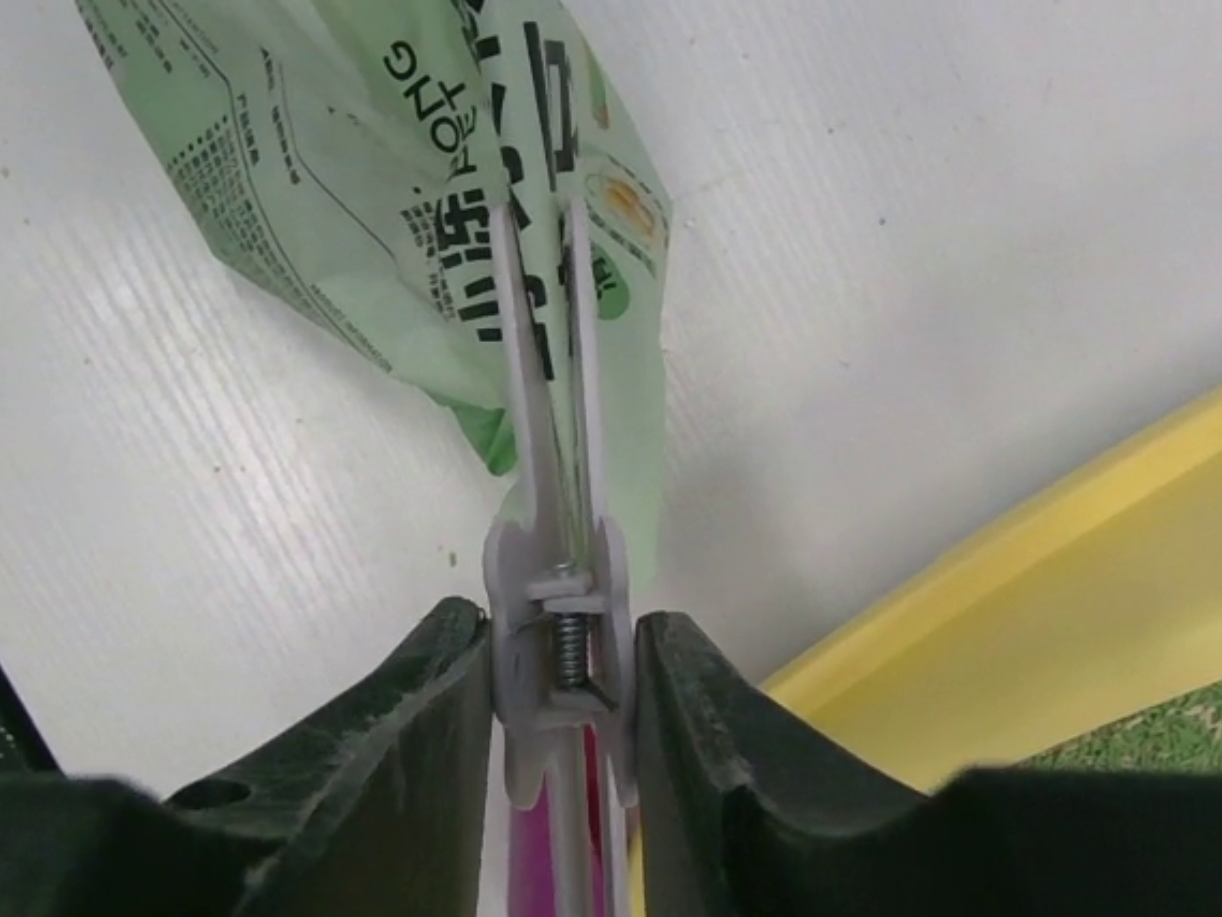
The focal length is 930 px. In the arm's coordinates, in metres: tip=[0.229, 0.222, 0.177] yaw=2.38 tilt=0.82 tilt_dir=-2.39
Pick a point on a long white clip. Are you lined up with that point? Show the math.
Long white clip: at (553, 563)
Going straight down, the gripper lands at: (566, 624)
Gap right in the picture ~ -0.002 m
Gap up in the picture ~ 0.009 m
Picture right, in the arm's axes = (cos(yaw), sin(yaw)) = (cos(2.38), sin(2.38)) = (-0.724, 0.690)
Picture up, in the arm's axes = (-sin(yaw), cos(yaw)) = (-0.690, -0.724)
Move = gap right * picture right + gap up * picture up = -0.002 * (-0.724, 0.690) + 0.009 * (-0.690, -0.724) = (-0.005, -0.008) m
Target = tip + move = (0.229, 0.222) + (-0.005, -0.008) = (0.224, 0.214) m
Length of the move = sqrt((-0.005)**2 + (-0.008)**2) = 0.009 m
Lined up (within 0.02 m)? 0.009 < 0.02, so yes
